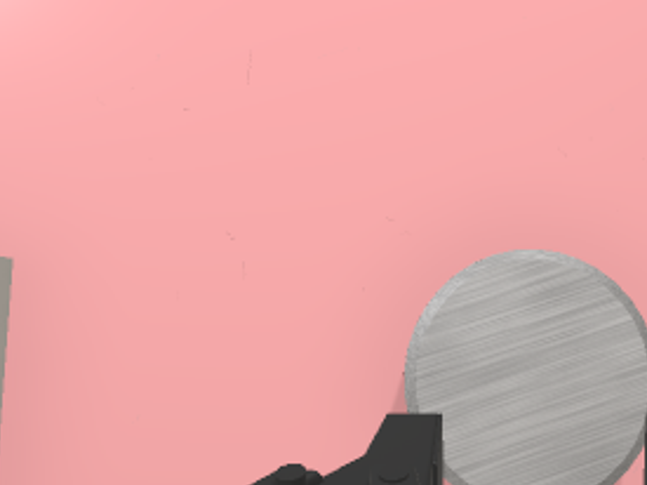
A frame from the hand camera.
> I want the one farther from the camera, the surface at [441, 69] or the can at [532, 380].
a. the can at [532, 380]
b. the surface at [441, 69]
b. the surface at [441, 69]
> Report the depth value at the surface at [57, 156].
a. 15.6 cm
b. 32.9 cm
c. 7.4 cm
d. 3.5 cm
b. 32.9 cm
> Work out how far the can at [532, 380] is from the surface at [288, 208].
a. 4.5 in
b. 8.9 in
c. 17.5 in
a. 4.5 in
